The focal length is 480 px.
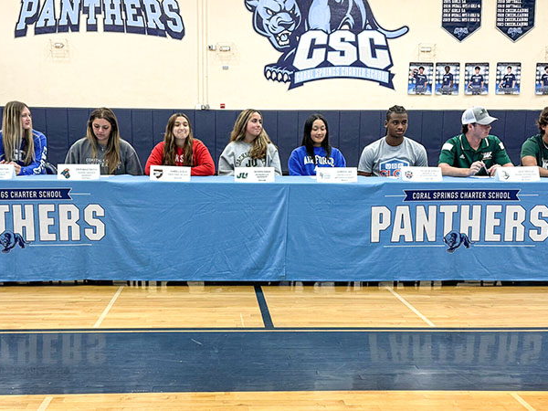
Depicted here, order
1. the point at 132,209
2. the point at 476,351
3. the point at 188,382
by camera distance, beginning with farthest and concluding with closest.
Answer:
1. the point at 132,209
2. the point at 476,351
3. the point at 188,382

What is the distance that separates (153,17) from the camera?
262 inches

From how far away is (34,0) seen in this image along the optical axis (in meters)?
6.44

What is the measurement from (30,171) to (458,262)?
3173 millimetres

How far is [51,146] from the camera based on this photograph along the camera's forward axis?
672 centimetres

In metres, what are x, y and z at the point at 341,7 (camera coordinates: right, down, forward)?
(0.95, -2.81, 6.96)

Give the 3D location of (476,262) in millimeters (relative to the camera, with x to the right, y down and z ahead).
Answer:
(1333, 378, 3305)

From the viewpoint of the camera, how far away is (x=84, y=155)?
3640mm

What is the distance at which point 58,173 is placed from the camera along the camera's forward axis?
3048mm

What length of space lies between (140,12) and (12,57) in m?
1.88

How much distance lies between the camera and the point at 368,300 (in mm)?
3082

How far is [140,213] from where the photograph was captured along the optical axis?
309cm

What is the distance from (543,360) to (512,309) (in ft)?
2.38

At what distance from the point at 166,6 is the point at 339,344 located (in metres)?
5.81

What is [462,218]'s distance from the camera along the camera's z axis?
3.26 meters

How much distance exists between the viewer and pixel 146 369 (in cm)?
203

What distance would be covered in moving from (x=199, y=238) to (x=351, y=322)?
3.64ft

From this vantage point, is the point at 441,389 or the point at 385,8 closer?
the point at 441,389

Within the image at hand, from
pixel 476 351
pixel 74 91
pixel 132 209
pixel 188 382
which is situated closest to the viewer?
pixel 188 382

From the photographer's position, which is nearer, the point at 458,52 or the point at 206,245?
the point at 206,245

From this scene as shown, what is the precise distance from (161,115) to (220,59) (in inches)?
46.0

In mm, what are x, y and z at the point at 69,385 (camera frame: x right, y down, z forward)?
(-805, 711, 1856)

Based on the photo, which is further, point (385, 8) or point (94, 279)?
point (385, 8)
